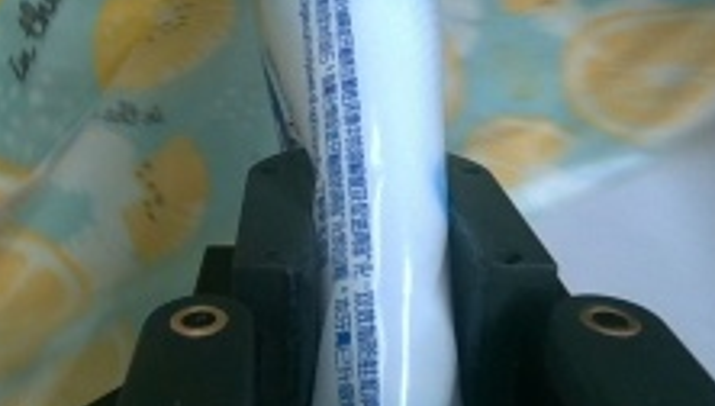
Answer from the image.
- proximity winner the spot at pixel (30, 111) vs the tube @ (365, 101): The tube @ (365, 101)
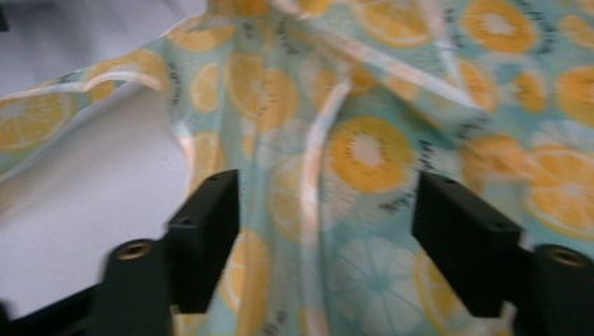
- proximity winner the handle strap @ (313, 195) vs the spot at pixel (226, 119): The handle strap @ (313, 195)
